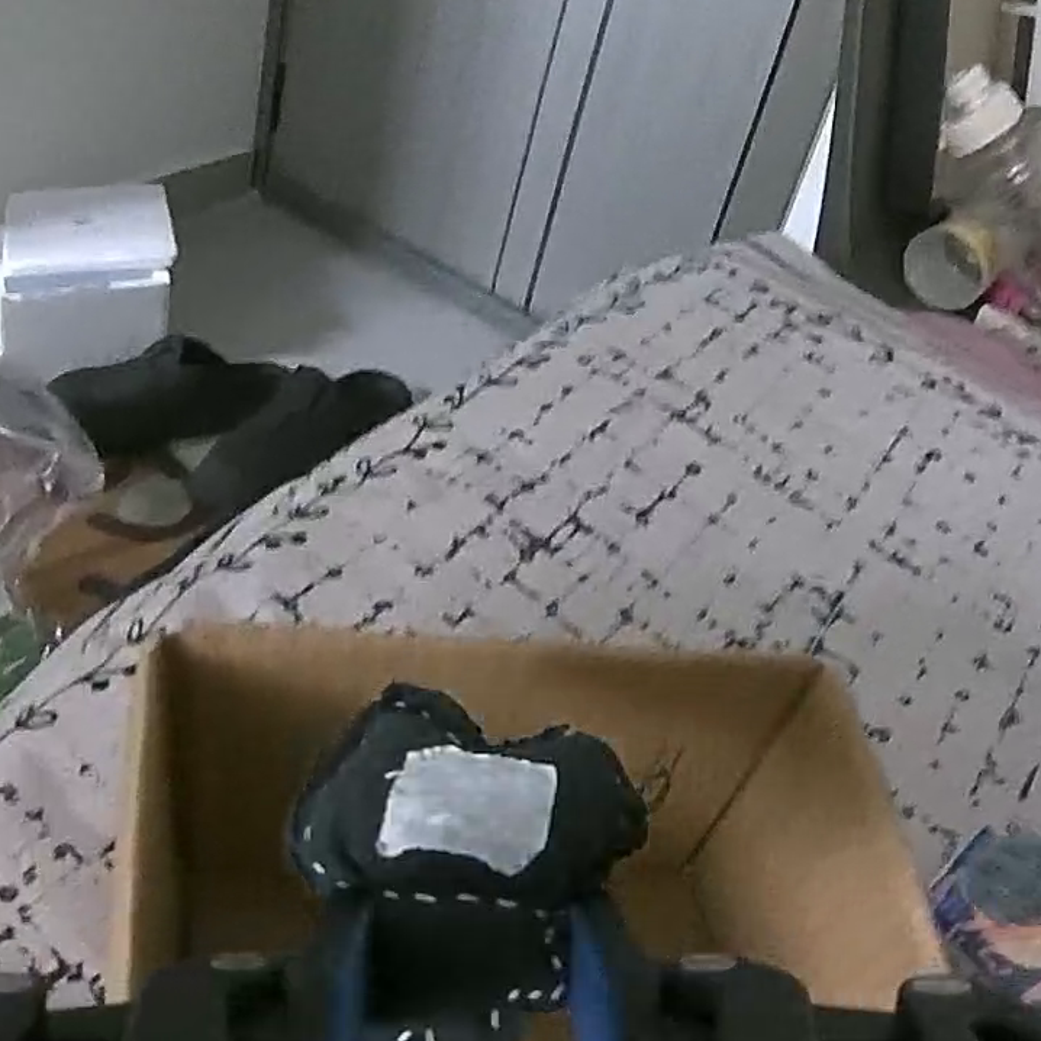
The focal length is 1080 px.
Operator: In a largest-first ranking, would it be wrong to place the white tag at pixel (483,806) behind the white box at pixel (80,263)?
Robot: No
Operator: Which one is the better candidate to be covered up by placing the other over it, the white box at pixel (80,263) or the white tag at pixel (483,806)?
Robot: The white tag
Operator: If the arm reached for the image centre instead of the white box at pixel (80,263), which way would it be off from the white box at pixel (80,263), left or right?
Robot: Right
